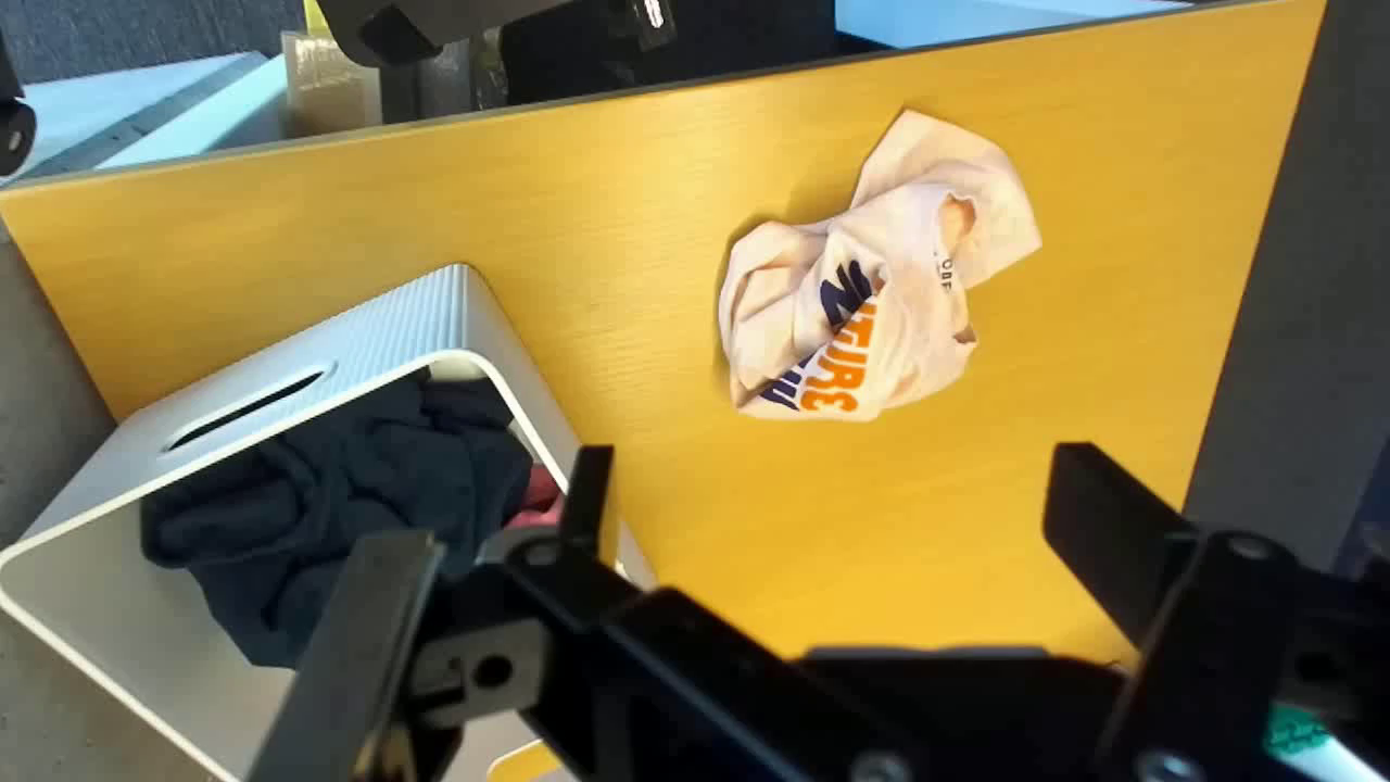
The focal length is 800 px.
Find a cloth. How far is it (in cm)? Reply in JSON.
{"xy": [847, 332], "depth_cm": 55.8}
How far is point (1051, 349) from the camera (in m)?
0.68
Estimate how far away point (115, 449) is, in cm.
49.9
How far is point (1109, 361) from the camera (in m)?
0.70
